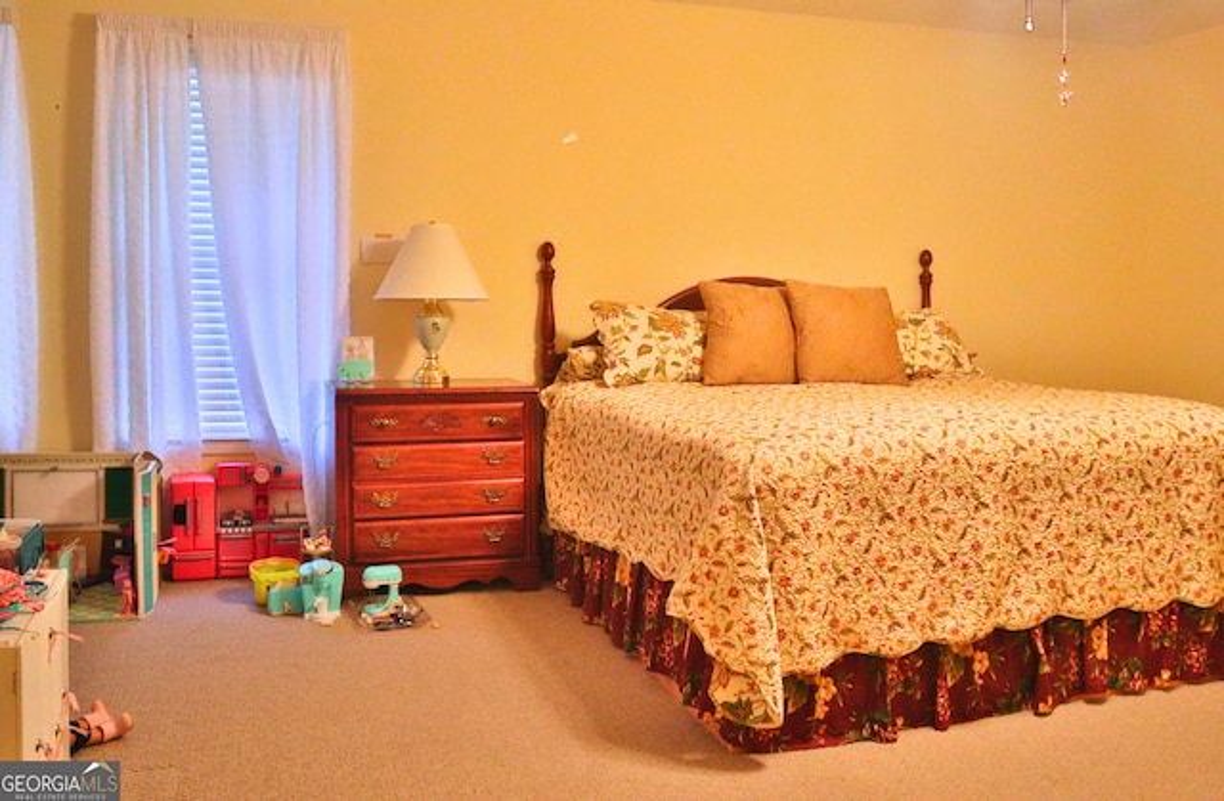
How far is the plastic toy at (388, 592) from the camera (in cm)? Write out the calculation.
Endpoints: (391, 564), (391, 628)
True size ≈ 20.7 cm
Size in the image = 628 − 564 = 64 px
Focal length ≈ 1130 px
Distance = focal length × true size ÷ size in the image = 1130 × 20.7 ÷ 64 = 365.5 cm
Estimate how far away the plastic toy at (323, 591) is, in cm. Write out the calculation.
Endpoints: (321, 558), (321, 624)
True size ≈ 21.1 cm
Size in the image = 624 − 558 = 66 px
Distance = focal length × true size ÷ size in the image = 1130 × 21.1 ÷ 66 = 361.3 cm
